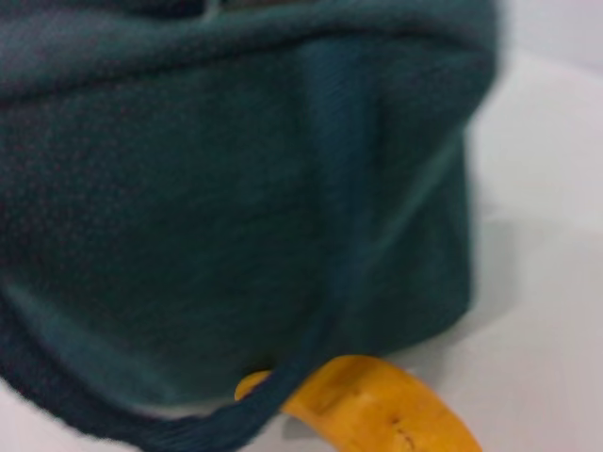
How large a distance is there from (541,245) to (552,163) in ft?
0.245

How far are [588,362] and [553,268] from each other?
0.188 ft

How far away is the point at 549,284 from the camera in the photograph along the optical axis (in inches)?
11.68

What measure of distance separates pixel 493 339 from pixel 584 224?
0.319 feet

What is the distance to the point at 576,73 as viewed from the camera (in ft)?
1.412

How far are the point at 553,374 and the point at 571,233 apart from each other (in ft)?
0.308

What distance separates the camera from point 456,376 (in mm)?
267

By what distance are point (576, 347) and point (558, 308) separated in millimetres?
23

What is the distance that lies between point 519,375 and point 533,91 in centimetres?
25.5

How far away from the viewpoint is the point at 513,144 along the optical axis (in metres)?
0.397

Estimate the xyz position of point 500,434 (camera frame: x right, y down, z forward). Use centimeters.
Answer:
(8.2, 8.8, 24.5)

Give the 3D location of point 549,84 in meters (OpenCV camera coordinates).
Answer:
(0.183, -0.109, 0.436)

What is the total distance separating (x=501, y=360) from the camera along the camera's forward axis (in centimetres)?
27.0

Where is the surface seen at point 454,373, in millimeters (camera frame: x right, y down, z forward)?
(68, 68, 268)

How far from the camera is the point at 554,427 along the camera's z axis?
0.800ft

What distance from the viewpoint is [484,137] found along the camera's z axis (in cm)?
40.8

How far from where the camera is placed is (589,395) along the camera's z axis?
0.252 m

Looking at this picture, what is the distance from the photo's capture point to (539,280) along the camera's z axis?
300 millimetres
